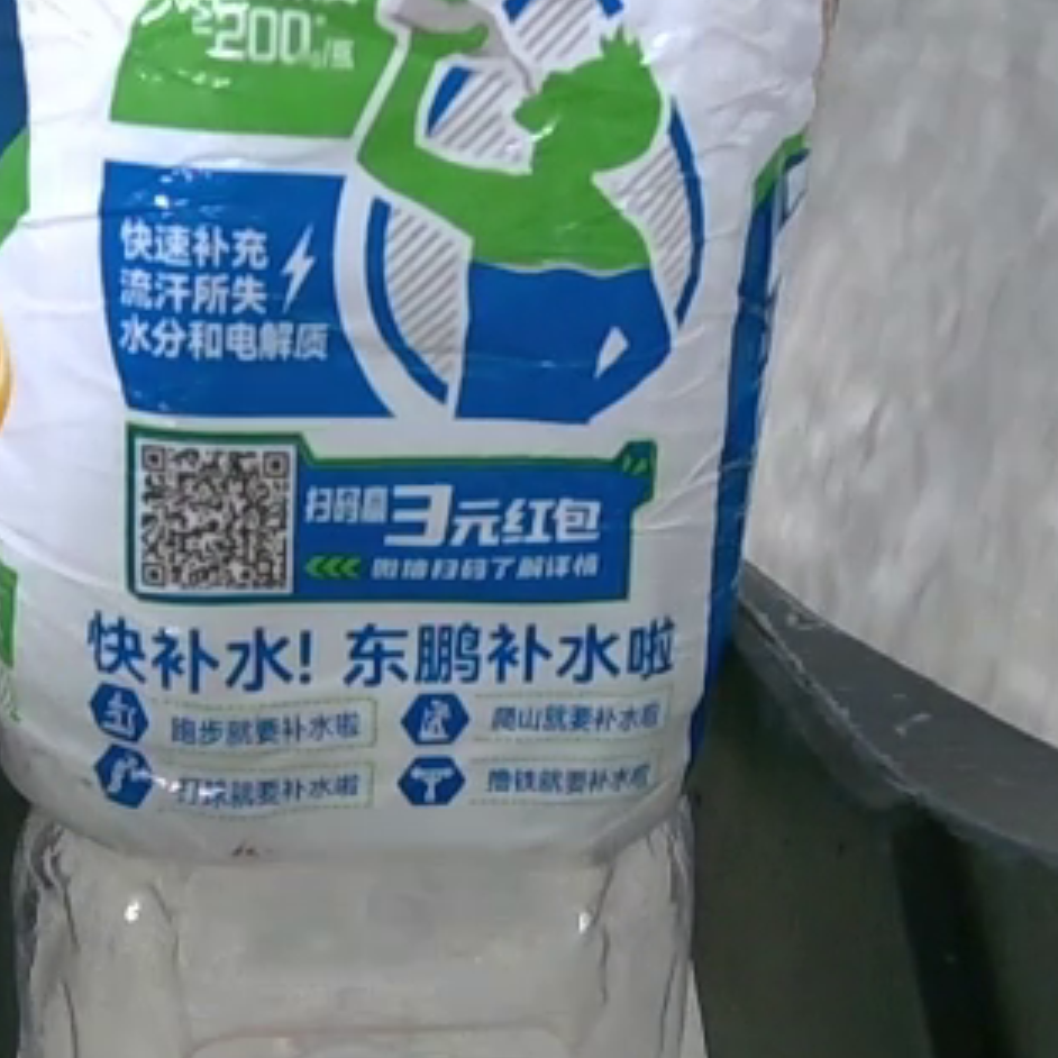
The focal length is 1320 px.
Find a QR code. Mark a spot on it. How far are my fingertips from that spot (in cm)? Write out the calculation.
Where the fingertips would meet: at (377, 542), depth ≈ 14.9 cm
QR code: at (213, 503), depth ≈ 8.8 cm
Ahead = object depth - fingertip depth = 8.8 - 14.9 = -6.1 cm
Right of the fingertips ≈ -0.8 cm
Down from the fingertips ≈ -1.0 cm
Straight-line distance = √(ahead² + right² + down²) = √((-6.1)² + (-0.8)² + (-1.0)²) = 6.2 cm
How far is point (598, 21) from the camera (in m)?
0.08
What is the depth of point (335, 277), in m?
0.08
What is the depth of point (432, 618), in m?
0.09
